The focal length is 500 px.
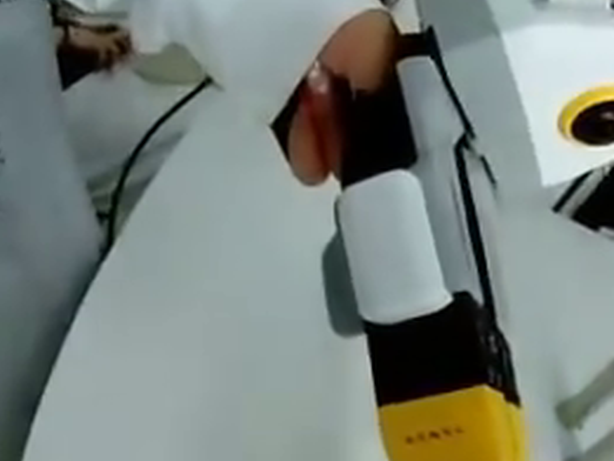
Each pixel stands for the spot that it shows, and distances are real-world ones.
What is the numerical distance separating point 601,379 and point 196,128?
403mm

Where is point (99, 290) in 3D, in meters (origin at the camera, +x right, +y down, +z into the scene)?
(-0.127, 0.027, 0.285)

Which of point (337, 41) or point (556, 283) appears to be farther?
point (556, 283)

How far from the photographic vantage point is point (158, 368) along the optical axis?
10.04 inches

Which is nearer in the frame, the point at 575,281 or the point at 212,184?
the point at 212,184

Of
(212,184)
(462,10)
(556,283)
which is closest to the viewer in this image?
(462,10)

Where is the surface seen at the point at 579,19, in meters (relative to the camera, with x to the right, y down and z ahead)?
(0.066, -0.061, 0.112)

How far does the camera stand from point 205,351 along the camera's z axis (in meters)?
0.27

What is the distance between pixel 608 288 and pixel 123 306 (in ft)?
1.59

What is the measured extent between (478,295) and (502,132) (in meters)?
0.06

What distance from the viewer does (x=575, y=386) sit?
33.4 centimetres

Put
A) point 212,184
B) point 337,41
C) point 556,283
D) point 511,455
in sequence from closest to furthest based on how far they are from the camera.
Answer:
point 511,455 < point 337,41 < point 212,184 < point 556,283

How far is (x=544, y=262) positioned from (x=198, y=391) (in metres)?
0.38

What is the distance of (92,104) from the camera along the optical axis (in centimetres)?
78.5

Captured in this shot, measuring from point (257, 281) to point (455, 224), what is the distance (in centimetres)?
22.7

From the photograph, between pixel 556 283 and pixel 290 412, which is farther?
pixel 556 283

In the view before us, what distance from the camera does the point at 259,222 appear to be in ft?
1.24

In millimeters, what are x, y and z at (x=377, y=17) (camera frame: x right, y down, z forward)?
(18, -71, 154)

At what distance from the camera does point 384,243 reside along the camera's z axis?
0.11 meters

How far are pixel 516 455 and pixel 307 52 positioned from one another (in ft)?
0.45

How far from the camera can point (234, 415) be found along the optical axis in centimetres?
24.4

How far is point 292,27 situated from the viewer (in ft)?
0.54

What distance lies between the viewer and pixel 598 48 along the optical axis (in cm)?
11.4
